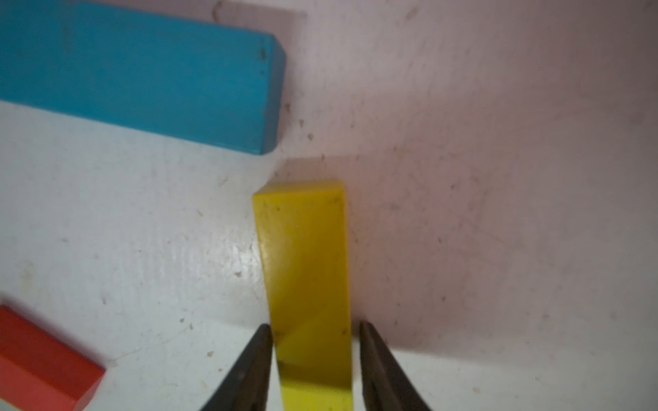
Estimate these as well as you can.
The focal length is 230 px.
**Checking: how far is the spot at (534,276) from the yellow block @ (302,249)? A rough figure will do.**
9 centimetres

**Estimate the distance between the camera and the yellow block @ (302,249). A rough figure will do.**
7 centimetres

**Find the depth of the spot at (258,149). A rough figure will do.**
7 centimetres

